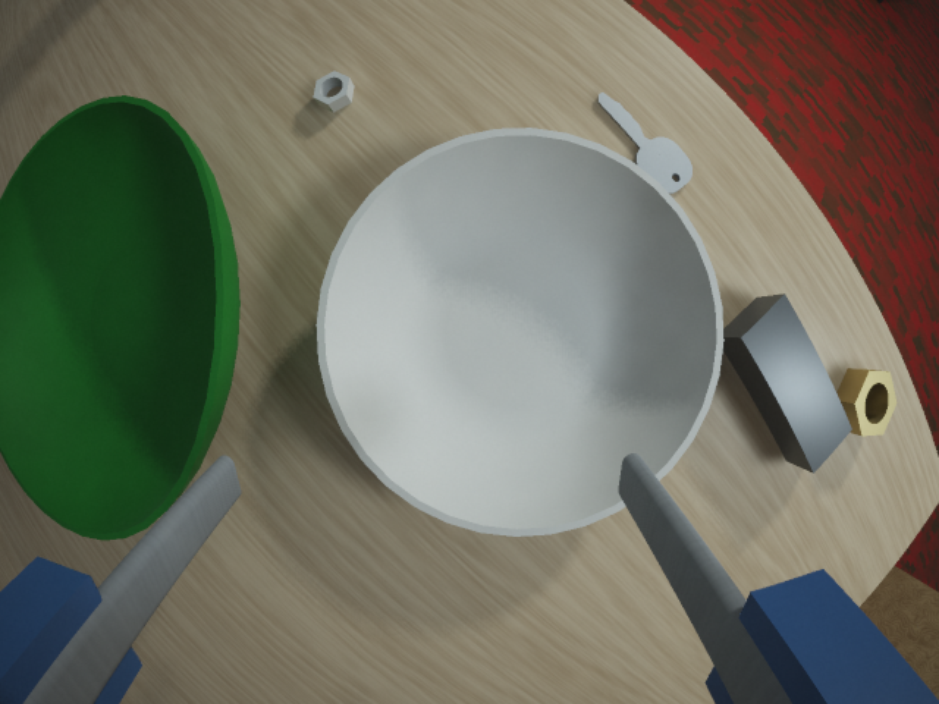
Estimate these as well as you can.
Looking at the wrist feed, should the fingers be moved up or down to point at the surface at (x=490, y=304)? up
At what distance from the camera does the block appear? 152 millimeters
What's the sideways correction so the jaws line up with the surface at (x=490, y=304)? right: 21 millimeters
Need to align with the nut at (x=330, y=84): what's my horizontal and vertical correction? left: 50 millimeters and up: 132 millimeters
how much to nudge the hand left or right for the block right: 143 millimeters
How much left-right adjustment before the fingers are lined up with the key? right: 92 millimeters
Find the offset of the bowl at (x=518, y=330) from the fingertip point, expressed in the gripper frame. right: 32 millimeters, up: 20 millimeters and forward: 79 millimeters
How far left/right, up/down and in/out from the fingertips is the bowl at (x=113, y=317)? left: 174 millimeters, up: 27 millimeters and forward: 93 millimeters
